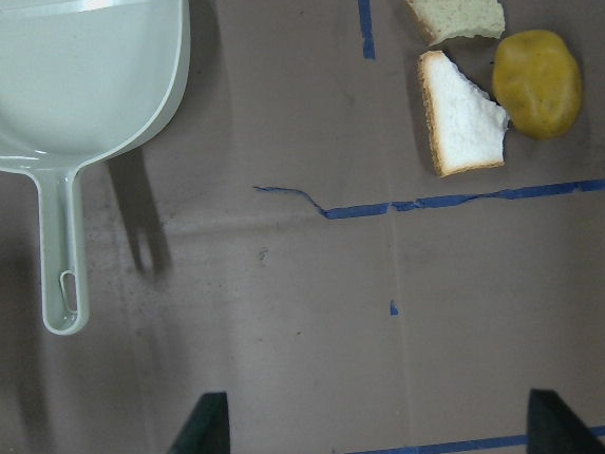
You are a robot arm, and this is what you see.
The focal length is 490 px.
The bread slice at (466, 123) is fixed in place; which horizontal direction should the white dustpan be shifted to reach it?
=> right
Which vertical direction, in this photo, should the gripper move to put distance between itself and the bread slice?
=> down
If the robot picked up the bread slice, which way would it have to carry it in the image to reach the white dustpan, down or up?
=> up
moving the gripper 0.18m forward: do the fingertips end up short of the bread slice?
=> yes
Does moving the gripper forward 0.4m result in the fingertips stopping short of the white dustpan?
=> no
